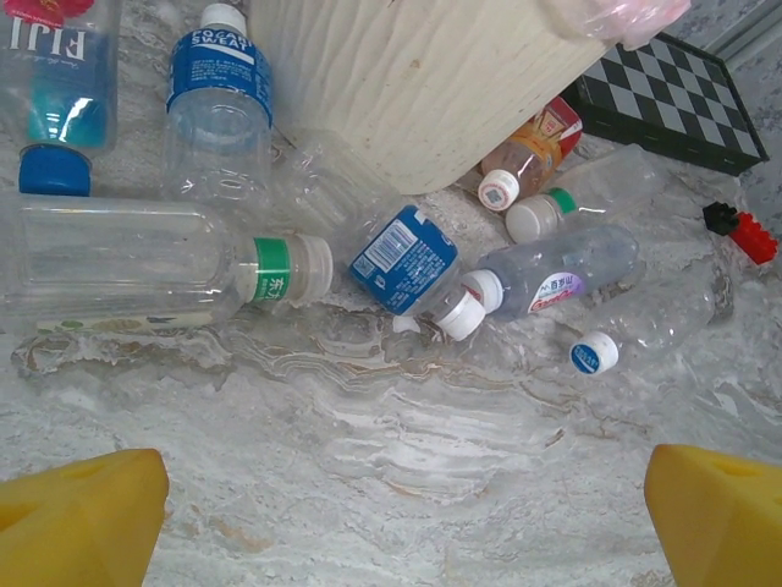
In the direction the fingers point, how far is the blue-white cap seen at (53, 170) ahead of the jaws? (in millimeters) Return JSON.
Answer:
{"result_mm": 175}
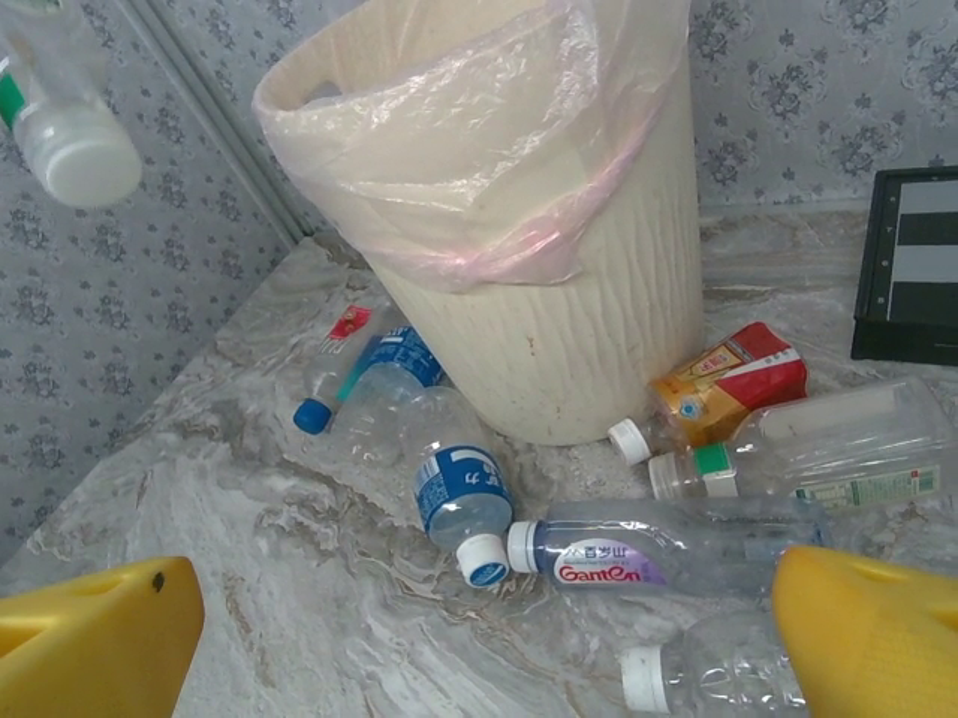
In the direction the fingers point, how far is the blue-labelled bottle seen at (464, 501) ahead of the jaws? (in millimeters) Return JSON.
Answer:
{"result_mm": 241}
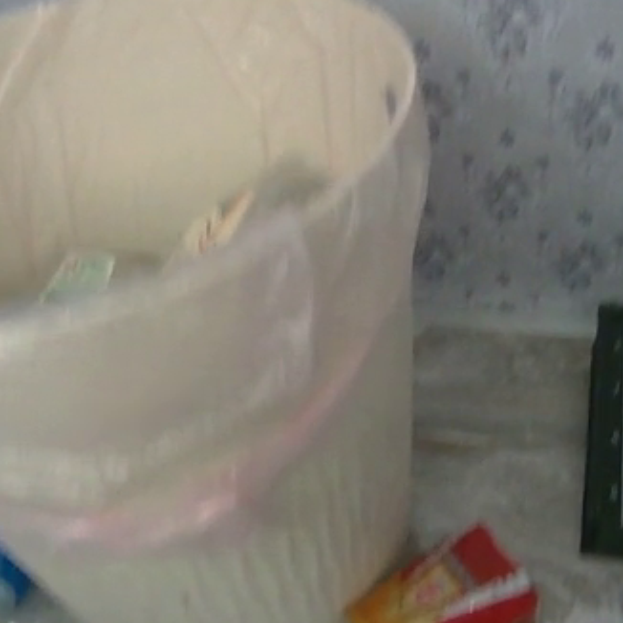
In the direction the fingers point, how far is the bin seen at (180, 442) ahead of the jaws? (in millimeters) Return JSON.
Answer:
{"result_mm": 121}
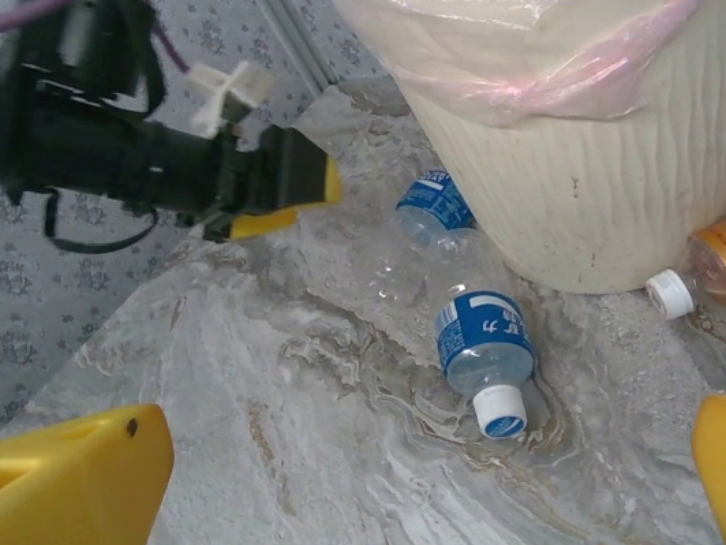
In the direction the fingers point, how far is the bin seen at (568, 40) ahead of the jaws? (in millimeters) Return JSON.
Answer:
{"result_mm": 184}
